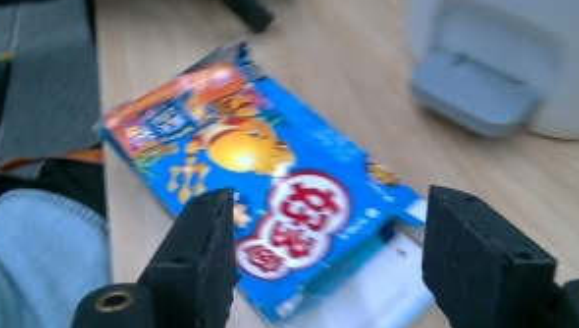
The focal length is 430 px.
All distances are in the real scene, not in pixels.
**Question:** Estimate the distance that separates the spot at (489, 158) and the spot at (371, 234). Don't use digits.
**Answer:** Eighty-nine millimetres.

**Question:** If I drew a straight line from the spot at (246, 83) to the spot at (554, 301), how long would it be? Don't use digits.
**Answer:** Two hundred thirty-two millimetres.

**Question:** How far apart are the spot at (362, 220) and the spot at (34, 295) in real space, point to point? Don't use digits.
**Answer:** Two hundred twenty-three millimetres.

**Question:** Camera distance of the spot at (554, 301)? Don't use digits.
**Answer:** Sixty-nine millimetres.

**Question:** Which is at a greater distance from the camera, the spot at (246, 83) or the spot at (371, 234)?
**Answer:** The spot at (246, 83).

